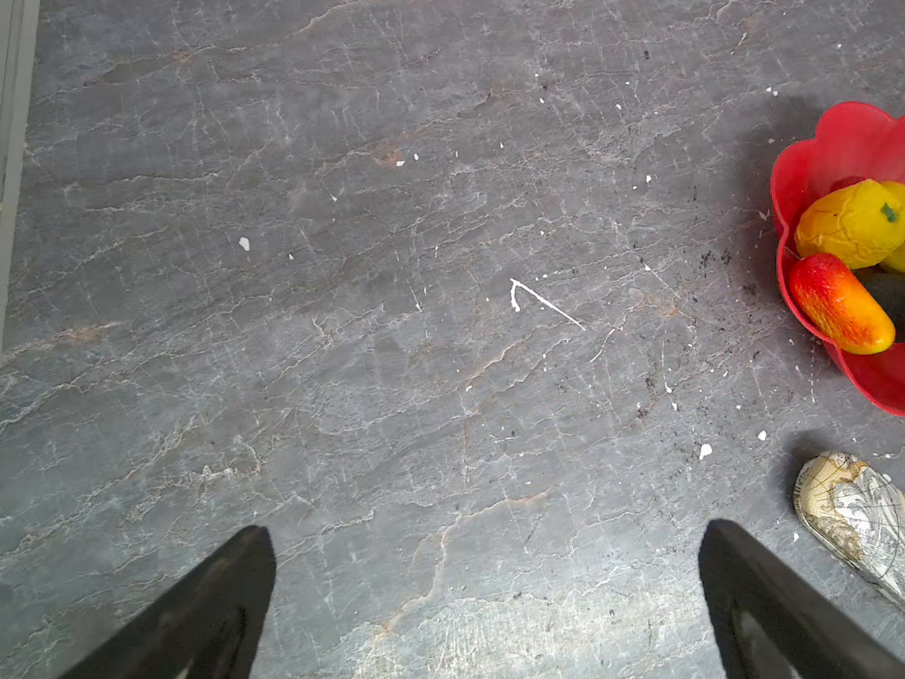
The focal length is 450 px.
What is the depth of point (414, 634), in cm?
29.2
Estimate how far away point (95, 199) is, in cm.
31.7
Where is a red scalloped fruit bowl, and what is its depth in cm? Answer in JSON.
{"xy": [866, 144], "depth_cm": 41.4}
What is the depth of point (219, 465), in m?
0.30
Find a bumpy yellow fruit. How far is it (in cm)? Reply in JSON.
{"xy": [857, 221], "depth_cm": 33.5}
